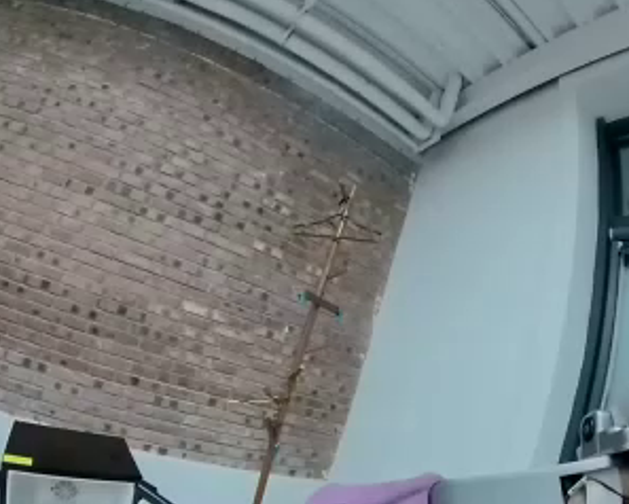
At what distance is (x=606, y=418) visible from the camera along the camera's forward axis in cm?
13.7

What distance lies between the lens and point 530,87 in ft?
4.991

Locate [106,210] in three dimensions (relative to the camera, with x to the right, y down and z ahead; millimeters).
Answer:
(-951, -236, 1419)

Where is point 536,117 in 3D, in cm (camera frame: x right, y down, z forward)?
(110.6, -77.1, 148.3)

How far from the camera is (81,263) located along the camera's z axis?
132.3 centimetres

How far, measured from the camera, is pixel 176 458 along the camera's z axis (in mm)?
1271

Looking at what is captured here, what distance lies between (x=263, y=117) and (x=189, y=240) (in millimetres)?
815

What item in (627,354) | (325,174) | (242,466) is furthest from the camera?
(325,174)

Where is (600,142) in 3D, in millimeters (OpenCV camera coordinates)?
(1375, -654, 1302)

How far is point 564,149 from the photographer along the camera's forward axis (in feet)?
4.063

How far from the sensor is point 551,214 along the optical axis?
3.796ft

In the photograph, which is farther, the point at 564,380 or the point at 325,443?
the point at 325,443

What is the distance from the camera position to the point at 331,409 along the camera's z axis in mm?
1653

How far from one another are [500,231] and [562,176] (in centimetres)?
36.2

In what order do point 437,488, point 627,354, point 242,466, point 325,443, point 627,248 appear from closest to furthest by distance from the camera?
point 437,488 → point 627,354 → point 627,248 → point 242,466 → point 325,443

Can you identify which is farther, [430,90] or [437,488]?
[430,90]

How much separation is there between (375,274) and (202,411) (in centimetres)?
126.4

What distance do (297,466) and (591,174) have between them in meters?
2.117

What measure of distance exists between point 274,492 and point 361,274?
1.361 meters

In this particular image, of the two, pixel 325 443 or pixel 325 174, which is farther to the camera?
pixel 325 174

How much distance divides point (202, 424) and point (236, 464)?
0.942 ft

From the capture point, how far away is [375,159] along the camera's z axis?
2.134 m

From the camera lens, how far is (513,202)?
1376mm
